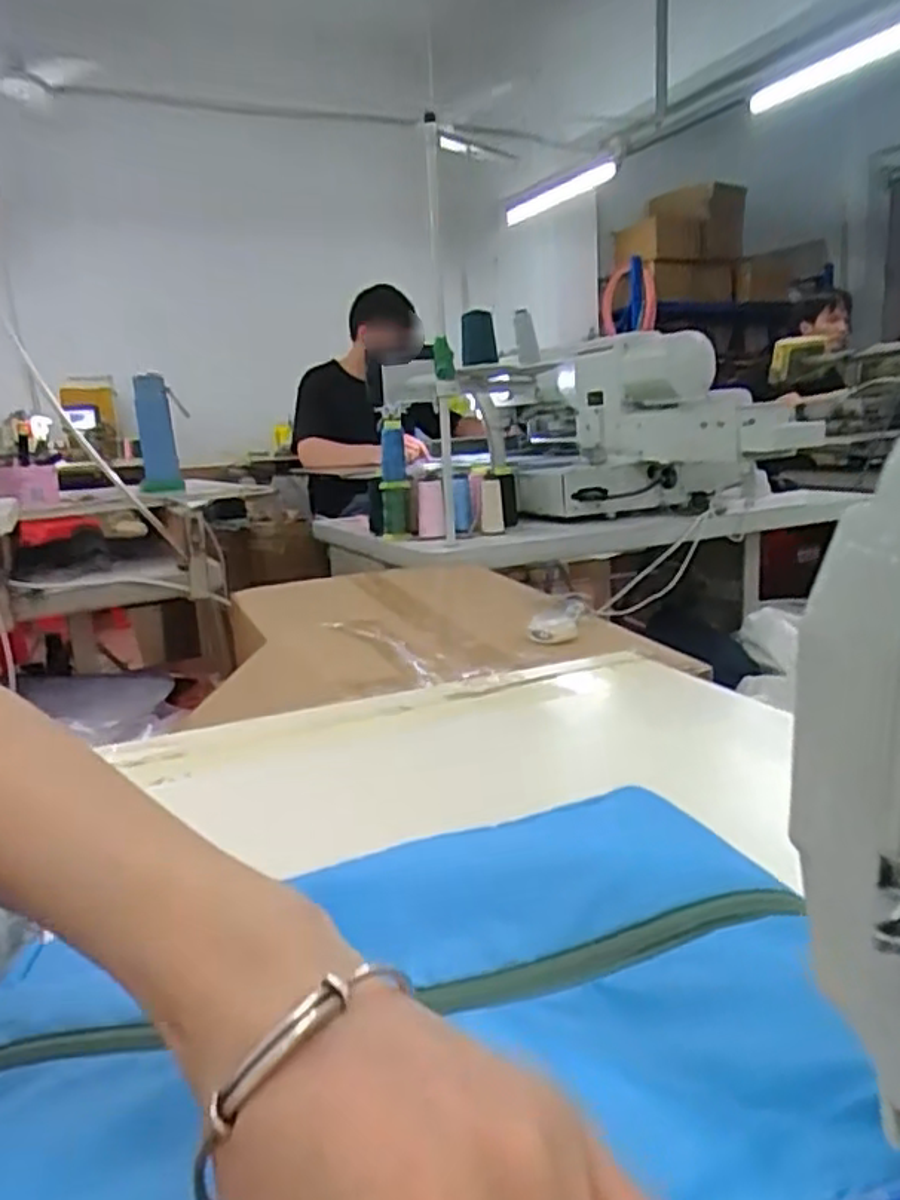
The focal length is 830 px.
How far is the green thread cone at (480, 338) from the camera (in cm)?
147.2
